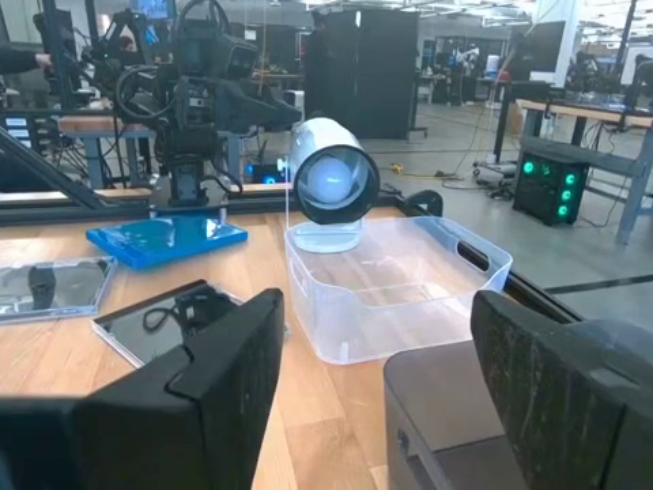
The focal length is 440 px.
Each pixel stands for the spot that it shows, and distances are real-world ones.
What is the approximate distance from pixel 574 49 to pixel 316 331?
4.17 m

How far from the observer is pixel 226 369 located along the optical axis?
0.07 meters

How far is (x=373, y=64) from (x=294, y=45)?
3.062 feet

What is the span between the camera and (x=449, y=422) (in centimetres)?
31.9

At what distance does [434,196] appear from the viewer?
78.3cm

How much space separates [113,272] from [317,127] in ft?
1.03

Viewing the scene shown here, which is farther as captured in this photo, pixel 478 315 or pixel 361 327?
pixel 361 327

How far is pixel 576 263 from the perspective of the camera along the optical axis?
2681 mm

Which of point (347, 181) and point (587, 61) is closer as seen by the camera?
point (347, 181)

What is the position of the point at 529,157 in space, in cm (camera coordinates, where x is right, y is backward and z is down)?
(161.5, -342.6, -69.6)

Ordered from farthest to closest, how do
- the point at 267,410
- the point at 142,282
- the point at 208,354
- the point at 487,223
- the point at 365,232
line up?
the point at 487,223 → the point at 365,232 → the point at 142,282 → the point at 267,410 → the point at 208,354

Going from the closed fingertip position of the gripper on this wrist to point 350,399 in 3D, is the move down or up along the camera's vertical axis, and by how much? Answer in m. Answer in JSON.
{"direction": "down", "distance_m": 0.101}

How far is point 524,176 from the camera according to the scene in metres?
3.49

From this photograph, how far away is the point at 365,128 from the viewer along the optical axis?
192.48 inches

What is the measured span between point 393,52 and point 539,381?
5.09 m

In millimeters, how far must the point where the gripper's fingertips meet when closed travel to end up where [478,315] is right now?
24

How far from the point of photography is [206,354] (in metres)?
0.07

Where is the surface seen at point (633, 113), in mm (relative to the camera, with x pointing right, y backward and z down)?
(2009, -2791, -859)

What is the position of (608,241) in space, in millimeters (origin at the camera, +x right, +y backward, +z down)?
(1986, -3013, -24)

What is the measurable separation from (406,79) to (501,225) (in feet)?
7.37

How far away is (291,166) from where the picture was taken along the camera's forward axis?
1.903 feet

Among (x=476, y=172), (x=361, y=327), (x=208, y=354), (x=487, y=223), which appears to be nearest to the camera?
(x=208, y=354)

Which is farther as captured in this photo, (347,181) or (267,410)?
(347,181)

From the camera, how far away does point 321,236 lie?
0.62 m

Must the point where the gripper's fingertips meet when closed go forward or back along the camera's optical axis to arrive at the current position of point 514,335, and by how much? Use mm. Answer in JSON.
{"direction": "back", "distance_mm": 27}

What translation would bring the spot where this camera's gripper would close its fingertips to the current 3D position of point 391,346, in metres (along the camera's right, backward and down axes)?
(0.044, -0.279, 0.072)

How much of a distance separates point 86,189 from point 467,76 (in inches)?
187.83
